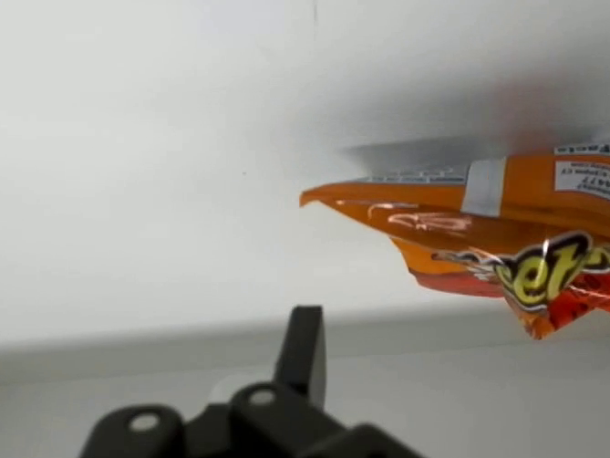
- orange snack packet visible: Yes
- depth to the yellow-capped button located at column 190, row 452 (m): Not in the image
